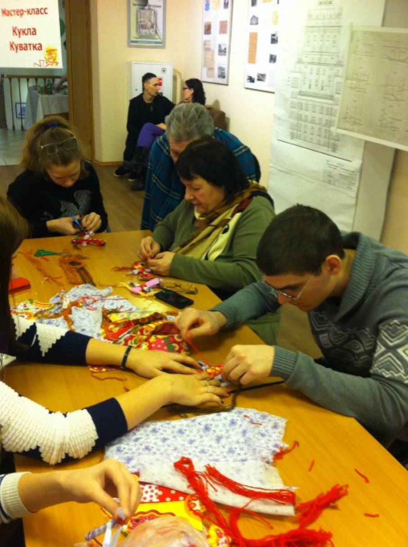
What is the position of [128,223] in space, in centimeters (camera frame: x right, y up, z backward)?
(-72, 47, -486)

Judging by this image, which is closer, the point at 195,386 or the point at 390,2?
the point at 195,386

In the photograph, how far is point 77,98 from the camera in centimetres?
700

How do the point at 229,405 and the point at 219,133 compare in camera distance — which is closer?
the point at 229,405

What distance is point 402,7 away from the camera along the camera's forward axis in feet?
9.68

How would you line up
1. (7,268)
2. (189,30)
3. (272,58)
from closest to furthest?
(7,268) → (272,58) → (189,30)

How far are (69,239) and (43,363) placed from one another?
101 cm

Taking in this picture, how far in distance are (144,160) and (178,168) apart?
428 cm

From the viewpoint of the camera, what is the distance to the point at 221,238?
1945 mm

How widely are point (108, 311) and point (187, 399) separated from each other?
53cm

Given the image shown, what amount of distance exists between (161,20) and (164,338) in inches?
246

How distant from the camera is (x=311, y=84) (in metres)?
3.71

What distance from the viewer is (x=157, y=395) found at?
1124 mm

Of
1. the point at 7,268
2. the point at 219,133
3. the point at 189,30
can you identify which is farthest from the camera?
the point at 189,30

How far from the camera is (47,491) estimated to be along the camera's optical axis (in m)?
0.83

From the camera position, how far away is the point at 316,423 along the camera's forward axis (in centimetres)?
113

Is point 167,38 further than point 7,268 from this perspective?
Yes

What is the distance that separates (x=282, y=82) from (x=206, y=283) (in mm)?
2804

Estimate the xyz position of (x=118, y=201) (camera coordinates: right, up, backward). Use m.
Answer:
(-0.95, 0.80, -5.61)

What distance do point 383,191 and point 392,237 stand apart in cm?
31

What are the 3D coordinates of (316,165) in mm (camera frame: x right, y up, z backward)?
(831, 801, -3766)

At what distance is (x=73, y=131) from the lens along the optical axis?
7.97ft

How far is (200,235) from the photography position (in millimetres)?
2014
